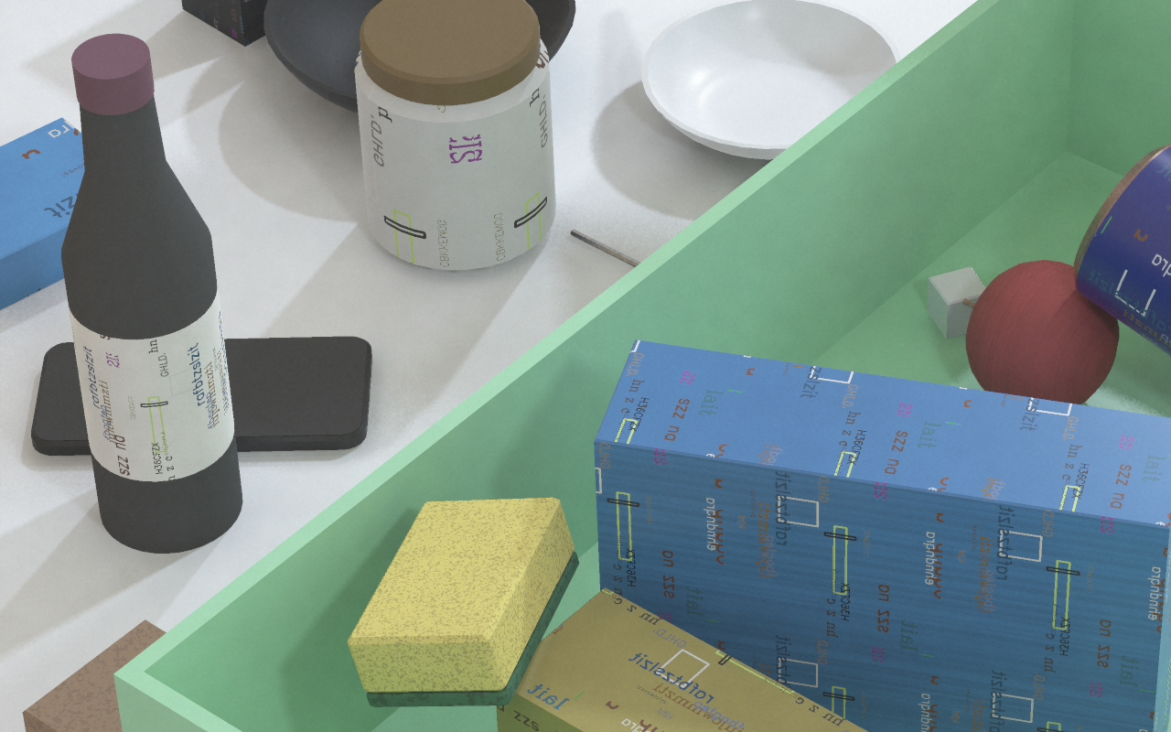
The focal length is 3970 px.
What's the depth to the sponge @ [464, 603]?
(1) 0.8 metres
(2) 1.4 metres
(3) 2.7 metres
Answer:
(2)
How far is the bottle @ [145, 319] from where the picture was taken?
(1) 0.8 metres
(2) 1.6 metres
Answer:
(2)
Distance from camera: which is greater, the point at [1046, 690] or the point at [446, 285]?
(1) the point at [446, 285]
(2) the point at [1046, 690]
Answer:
(1)
